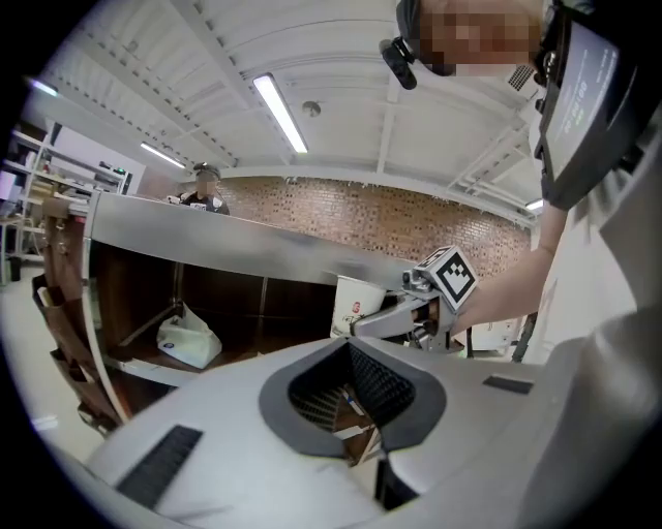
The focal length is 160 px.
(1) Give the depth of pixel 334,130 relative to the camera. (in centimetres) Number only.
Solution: 171.3
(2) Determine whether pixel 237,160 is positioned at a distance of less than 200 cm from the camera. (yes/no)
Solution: No.
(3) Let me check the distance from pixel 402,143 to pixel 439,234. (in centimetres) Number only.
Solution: 142.3
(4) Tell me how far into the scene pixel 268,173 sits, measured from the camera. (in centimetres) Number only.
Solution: 243.0
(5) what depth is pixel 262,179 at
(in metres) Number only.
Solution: 2.488
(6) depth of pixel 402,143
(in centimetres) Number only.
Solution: 167.5
